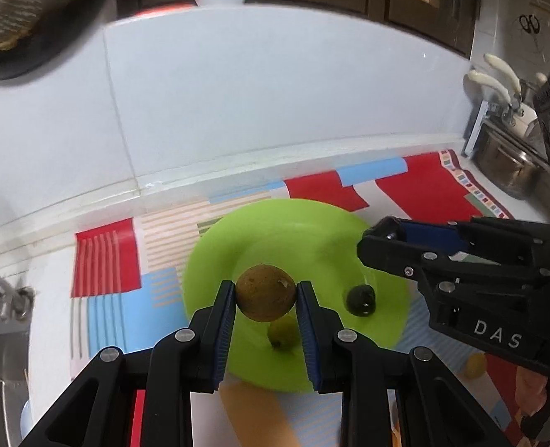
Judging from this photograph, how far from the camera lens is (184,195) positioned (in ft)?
0.99

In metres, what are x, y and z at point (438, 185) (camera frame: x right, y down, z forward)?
(0.302, -0.070, 0.395)

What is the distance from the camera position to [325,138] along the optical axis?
0.35m

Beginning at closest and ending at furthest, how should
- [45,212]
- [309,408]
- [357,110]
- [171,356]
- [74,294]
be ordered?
[171,356] → [309,408] → [74,294] → [45,212] → [357,110]

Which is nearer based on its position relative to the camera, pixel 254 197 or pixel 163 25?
pixel 163 25

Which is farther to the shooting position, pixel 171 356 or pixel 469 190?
pixel 469 190

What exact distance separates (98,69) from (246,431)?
0.35 meters

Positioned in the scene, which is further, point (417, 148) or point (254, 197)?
point (417, 148)

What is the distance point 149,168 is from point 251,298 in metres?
0.24

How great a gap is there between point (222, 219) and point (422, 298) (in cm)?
23.9

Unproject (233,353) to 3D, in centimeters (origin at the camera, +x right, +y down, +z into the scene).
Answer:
(-3.2, 10.2, 18.0)

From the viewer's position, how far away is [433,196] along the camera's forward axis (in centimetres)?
36.9

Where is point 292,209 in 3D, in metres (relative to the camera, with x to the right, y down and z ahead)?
(0.021, -0.016, 0.301)

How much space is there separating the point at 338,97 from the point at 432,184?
236 mm

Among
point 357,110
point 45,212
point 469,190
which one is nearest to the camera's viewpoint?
point 45,212

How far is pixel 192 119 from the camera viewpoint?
0.26m

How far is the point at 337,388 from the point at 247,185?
28.6 centimetres

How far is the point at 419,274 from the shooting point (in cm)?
10.5

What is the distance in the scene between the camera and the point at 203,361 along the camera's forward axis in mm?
70

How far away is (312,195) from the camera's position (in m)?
0.34

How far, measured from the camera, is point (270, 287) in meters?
0.11

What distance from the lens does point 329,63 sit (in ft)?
0.89

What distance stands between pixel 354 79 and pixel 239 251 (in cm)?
27.3
